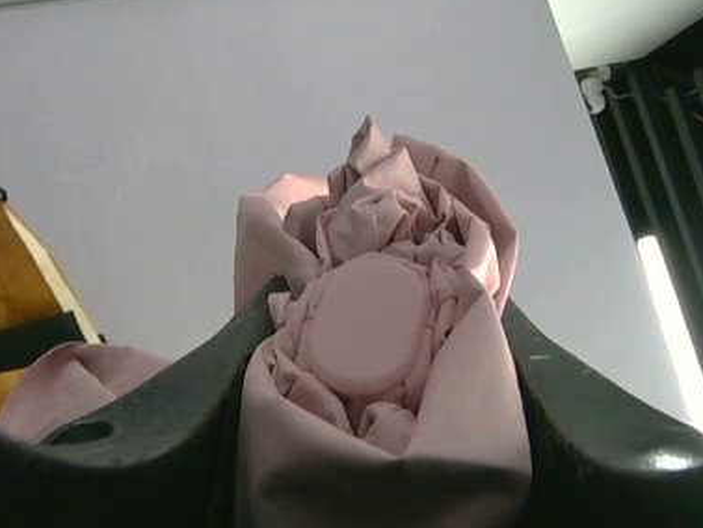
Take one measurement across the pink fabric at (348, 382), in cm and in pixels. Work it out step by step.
True span: about 3.5 cm
Edge pixels: (244, 382), (516, 382)
Span in the image = 516 - 244 = 272 px
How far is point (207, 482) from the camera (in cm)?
7.1
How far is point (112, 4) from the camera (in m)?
0.890
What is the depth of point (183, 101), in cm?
88.8
